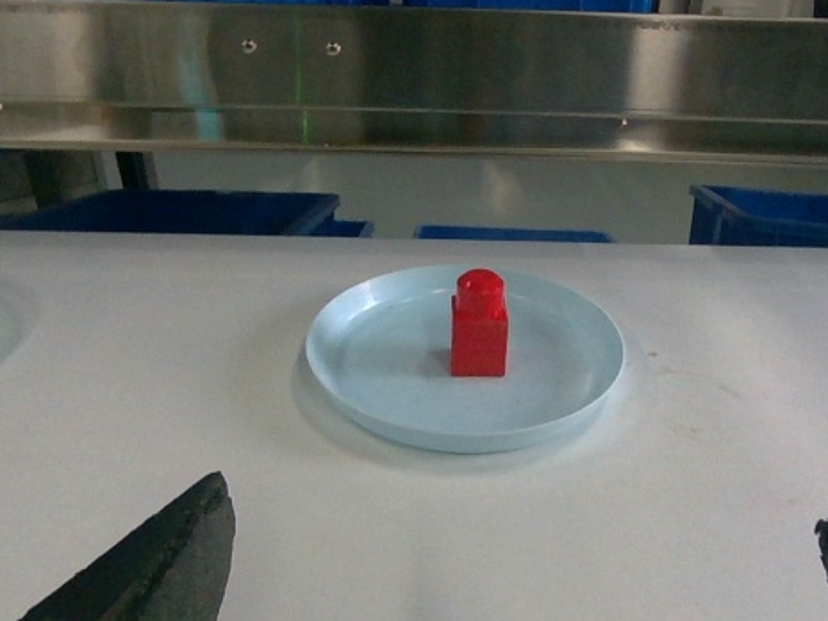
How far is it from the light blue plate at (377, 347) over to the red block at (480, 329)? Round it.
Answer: approx 7cm
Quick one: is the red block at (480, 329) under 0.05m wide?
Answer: Yes
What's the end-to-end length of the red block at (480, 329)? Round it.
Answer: My estimate is 6cm.
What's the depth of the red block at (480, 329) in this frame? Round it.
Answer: Maybe 39cm.
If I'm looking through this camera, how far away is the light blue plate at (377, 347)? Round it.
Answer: It's about 43cm away.
